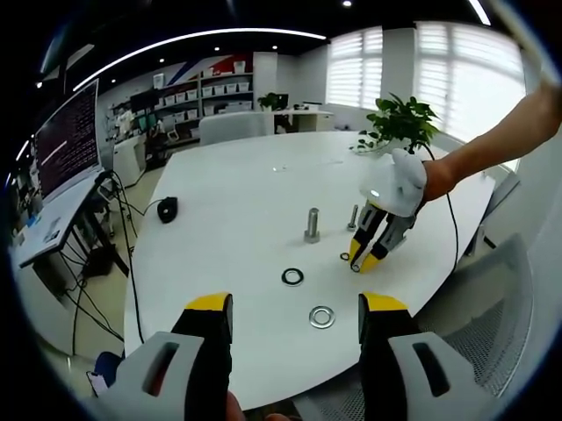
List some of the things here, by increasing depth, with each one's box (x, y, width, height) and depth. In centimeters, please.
1. silver metal bolt: [304, 208, 16, 36]; 35.1 cm
2. black computer mouse: [157, 196, 21, 28]; 39.6 cm
3. green potted plant: [349, 93, 89, 60]; 75.9 cm
4. white storage bin: [186, 89, 12, 12]; 340.8 cm
5. white storage bin: [234, 61, 12, 13]; 348.3 cm
6. white storage bin: [187, 109, 11, 11]; 363.2 cm

